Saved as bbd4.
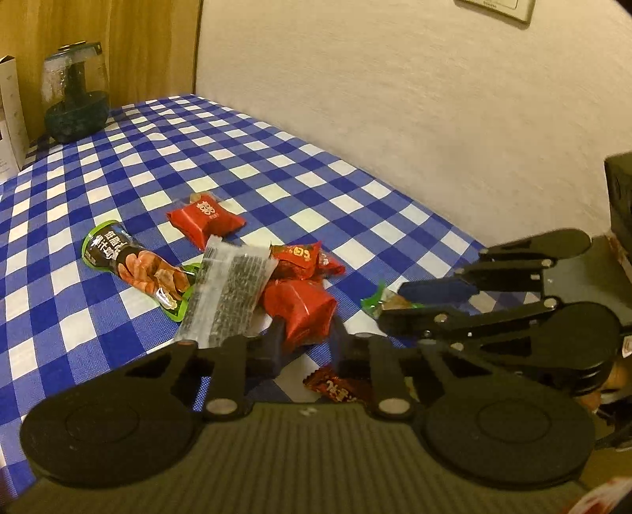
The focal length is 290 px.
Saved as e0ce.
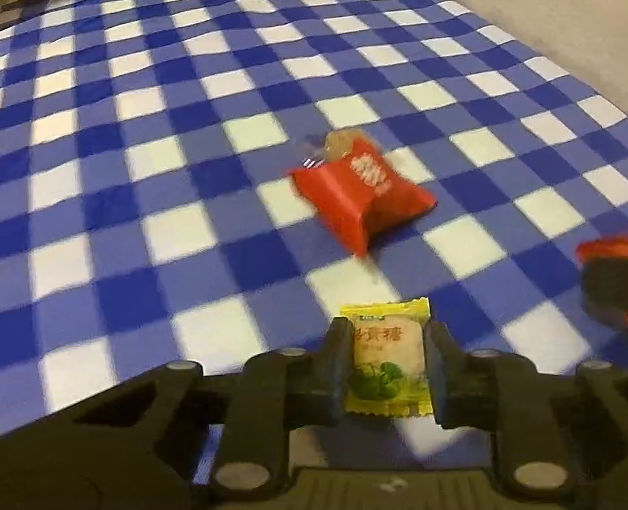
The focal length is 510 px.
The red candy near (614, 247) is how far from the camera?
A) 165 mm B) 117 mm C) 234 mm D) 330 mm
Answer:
A) 165 mm
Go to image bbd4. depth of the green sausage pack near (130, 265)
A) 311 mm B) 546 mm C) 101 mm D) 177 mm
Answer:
D) 177 mm
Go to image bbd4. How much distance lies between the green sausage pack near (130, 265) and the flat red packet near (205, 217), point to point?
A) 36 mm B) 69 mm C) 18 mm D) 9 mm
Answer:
B) 69 mm
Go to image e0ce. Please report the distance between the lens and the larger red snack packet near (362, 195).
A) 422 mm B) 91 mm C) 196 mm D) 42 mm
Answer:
C) 196 mm
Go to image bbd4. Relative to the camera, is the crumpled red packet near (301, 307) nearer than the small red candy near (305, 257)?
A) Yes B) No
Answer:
A) Yes
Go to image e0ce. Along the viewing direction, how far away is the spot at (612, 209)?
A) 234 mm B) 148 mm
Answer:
A) 234 mm
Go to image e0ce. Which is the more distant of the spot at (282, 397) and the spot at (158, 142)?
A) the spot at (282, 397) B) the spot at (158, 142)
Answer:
B) the spot at (158, 142)
